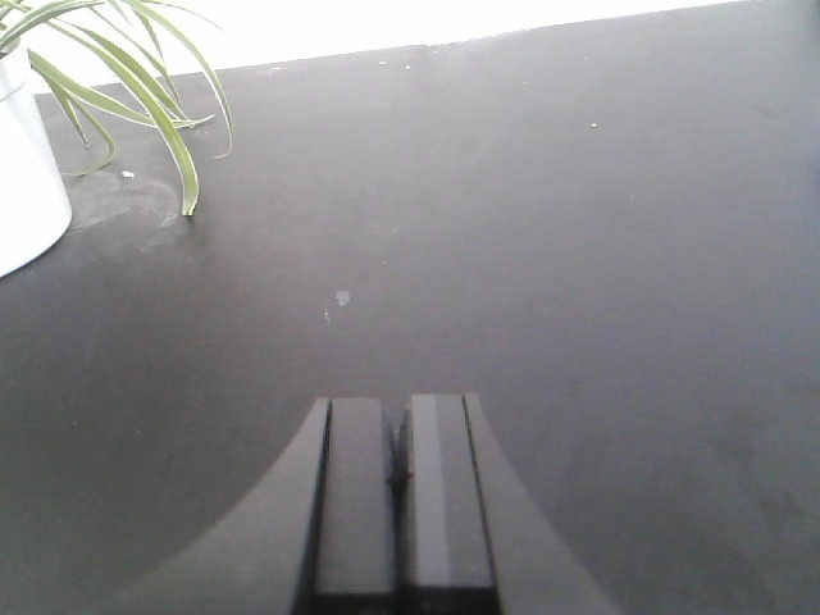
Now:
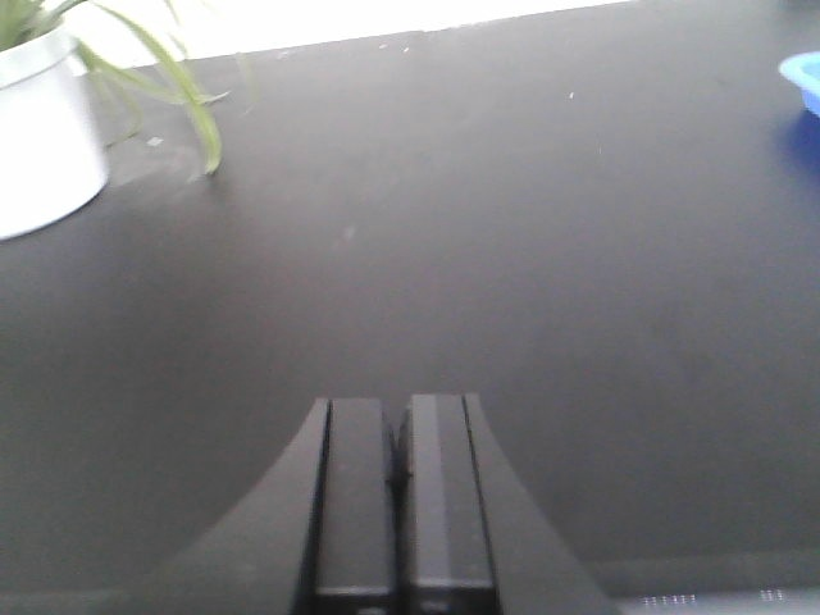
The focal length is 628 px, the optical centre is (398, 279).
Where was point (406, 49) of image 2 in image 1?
[408, 66]
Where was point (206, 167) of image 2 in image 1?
[183, 207]
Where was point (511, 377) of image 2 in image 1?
[547, 508]
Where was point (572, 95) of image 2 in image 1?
[594, 125]
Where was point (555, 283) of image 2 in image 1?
[592, 372]
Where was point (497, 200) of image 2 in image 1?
[516, 256]
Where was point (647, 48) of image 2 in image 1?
[673, 69]
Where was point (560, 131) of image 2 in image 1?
[583, 168]
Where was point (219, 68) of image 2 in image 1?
[204, 86]
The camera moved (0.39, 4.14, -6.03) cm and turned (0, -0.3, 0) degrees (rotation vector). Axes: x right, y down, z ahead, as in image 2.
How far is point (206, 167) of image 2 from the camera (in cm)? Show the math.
Same point in image 1: (183, 207)
Lens distortion: small
Without the rotation = (183, 207) rotated by (0, 0.3, 0) degrees = (187, 207)
Parallax in y = 207 - 167 = 40 px
Pixels from centre = 207 - 279 = -72 px
Depth = (focal length * move down - pixels from centre * move ahead) / parallax = (628 * 4.14 - (-72) * (-6.03)) / 40 = (2599.92 - 434.16) / 40 = 2165.76 / 40 = 54.1 cm
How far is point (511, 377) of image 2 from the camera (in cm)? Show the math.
Same point in image 1: (547, 508)
Lens distortion: small
Without the rotation = (547, 508) rotated by (0, 0.3, 0) degrees = (550, 508)
Parallax in y = 508 - 377 = 131 px
Pixels from centre = 508 - 279 = 229 px
Depth = (focal length * move down - pixels from centre * move ahead) / parallax = (628 * 4.14 - 229 * (-6.03)) / 131 = (2599.92 - (-1380.87)) / 131 = 3980.79 / 131 = 30.4 cm
